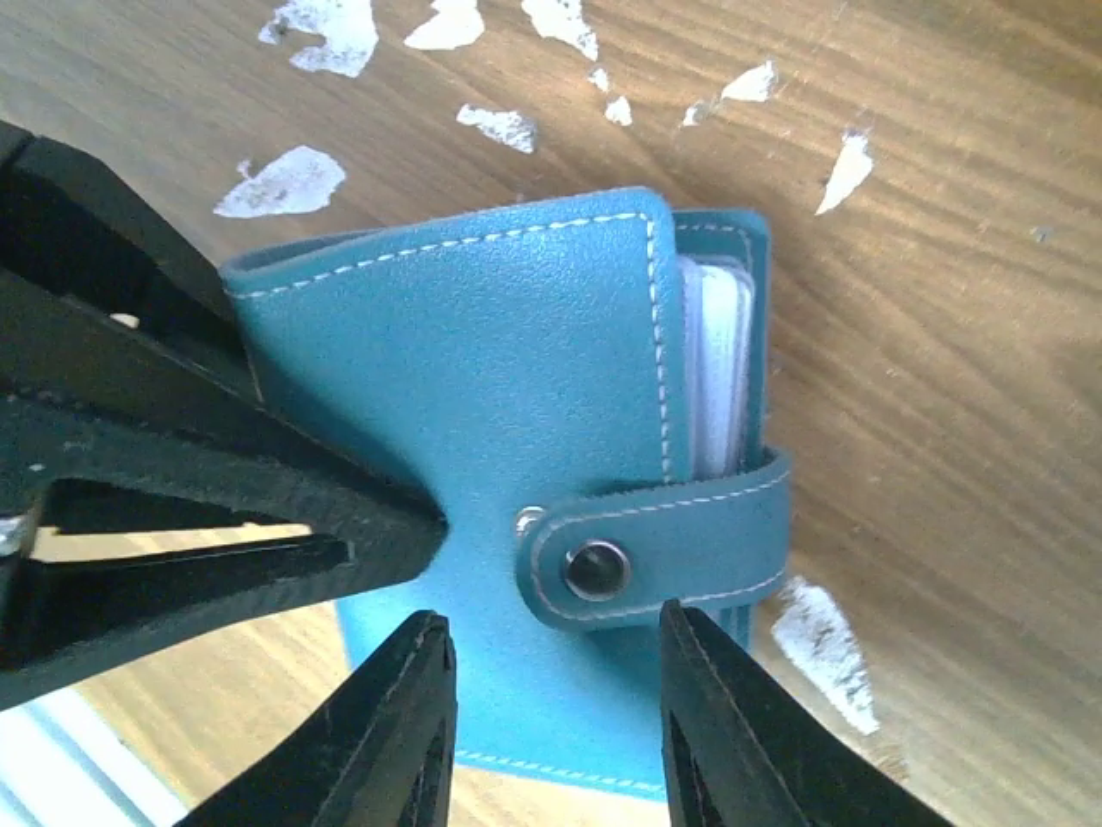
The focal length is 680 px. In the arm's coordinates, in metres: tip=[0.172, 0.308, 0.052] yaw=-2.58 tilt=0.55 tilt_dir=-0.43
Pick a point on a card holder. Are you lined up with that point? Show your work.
Card holder: at (482, 379)
Going straight down, the gripper lands at: (580, 623)
Error right in the picture ≈ -0.012 m
Error up in the picture ≈ 0.039 m
Picture right, in the arm's axes = (cos(yaw), sin(yaw)) = (cos(-2.58), sin(-2.58)) = (-0.846, -0.533)
Picture up, in the arm's axes = (-sin(yaw), cos(yaw)) = (0.533, -0.846)
Move = error right * picture right + error up * picture up = -0.012 * (-0.846, -0.533) + 0.039 * (0.533, -0.846) = (0.031, -0.027) m
New position = tip + move = (0.172, 0.308) + (0.031, -0.027) = (0.203, 0.281) m
Distance to move = sqrt(0.031^2 + (-0.027)^2) = 0.041 m
Lined up (within 0.02 m)? 0.041 >= 0.02, so no
